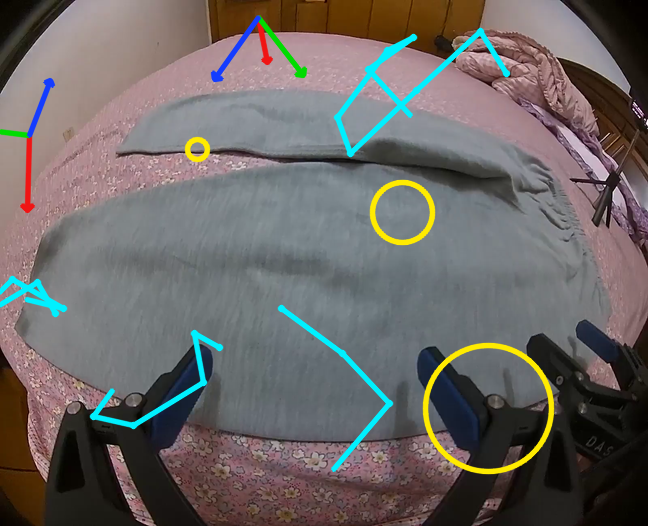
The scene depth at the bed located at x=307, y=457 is 9.6 cm.
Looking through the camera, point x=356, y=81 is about 31.2 cm away.
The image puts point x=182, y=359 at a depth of 8.7 cm.
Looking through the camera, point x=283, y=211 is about 14.9 cm away.
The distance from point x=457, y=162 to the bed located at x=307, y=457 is 23.2 cm.
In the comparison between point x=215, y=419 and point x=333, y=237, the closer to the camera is point x=215, y=419.
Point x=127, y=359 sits 10.6 cm from the camera.
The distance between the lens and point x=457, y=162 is 16.8 cm.
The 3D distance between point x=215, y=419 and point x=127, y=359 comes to 6.3 cm.
